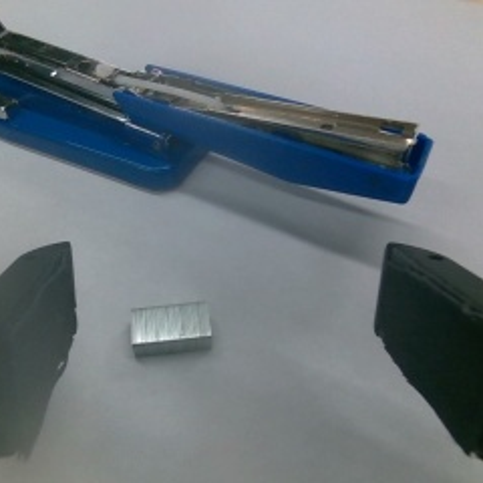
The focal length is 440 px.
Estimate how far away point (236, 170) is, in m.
0.184
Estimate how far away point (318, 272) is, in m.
0.149
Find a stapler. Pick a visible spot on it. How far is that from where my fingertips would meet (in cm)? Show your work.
Where the fingertips would meet: at (221, 266), depth ≈ 11.2 cm
Stapler: at (125, 123), depth ≈ 17.7 cm
Ahead = object depth - fingertip depth = 17.7 - 11.2 = 6.5 cm
Right of the fingertips ≈ -3.3 cm
Down from the fingertips ≈ -5.4 cm
Straight-line distance = sqrt(ahead^2 + right^2 + down^2) = sqrt(6.5^2 + (-3.3)^2 + (-5.4)^2) = 9.1 cm
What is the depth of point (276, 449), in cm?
11.4
